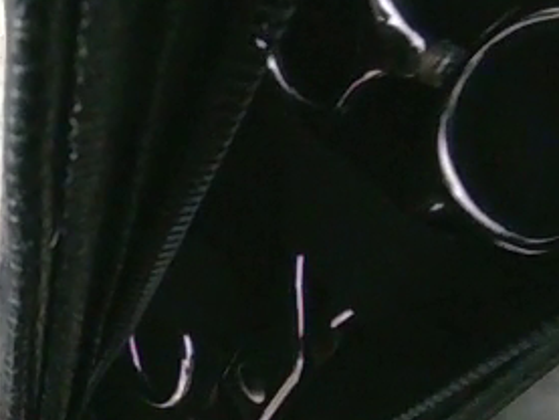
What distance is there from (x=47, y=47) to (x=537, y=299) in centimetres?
6.9

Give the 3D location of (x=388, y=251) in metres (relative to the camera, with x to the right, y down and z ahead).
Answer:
(0.014, 0.006, 0.125)

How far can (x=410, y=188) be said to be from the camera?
0.395 ft

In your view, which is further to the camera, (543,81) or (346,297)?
(346,297)

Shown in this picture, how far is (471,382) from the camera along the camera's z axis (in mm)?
121

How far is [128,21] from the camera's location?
2.68 inches

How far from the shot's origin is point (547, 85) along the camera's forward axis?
0.105 meters

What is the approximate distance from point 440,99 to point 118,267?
0.048 metres

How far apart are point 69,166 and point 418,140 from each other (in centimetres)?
5.6

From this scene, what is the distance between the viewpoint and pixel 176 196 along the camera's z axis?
0.084m

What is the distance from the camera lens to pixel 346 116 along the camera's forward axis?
12.5 centimetres

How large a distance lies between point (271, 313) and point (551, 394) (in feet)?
0.147

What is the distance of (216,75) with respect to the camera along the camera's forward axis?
7.8 centimetres

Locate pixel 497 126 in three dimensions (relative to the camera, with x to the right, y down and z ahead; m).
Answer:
(0.024, -0.009, 0.110)

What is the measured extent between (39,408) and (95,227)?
0.086 ft

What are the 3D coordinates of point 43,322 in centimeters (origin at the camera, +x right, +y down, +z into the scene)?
(-2.4, 1.1, 8.5)

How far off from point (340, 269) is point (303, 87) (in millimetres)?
26

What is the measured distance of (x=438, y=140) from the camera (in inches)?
4.56

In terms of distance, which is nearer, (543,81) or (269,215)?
(543,81)

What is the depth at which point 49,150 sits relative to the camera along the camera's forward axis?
0.073 m
